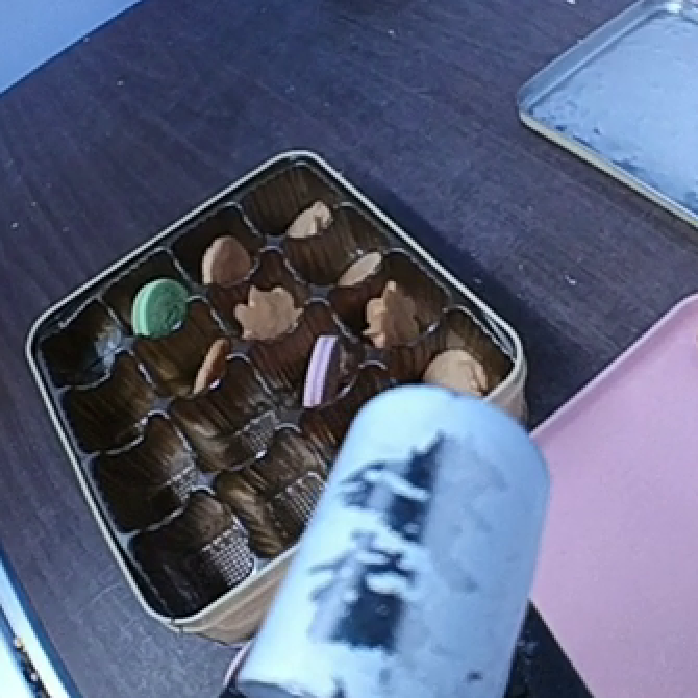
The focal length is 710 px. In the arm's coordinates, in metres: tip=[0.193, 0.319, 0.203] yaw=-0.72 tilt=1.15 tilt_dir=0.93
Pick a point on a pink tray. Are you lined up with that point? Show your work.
Pink tray: pixel (686, 494)
Going straight down, the gripper lands at: (405, 624)
Offset right in the picture ≈ 0.087 m
Offset up in the picture ≈ 0.079 m
Picture right, in the arm's axes = (cos(yaw), sin(yaw)) = (cos(-0.72), sin(-0.72)) = (0.752, -0.659)
Picture up, in the arm's axes = (-sin(yaw), cos(yaw)) = (0.659, 0.752)
Move = offset right × picture right + offset up × picture up = 0.087 × (0.752, -0.659) + 0.079 × (0.659, 0.752) = (0.117, 0.002) m
Target = tip + move = (0.193, 0.319) + (0.117, 0.002) = (0.310, 0.321) m
Length of the move = √(0.117² + 0.002²) = 0.117 m
Lined up (within 0.02 m)? 0.117 ≥ 0.02, so no
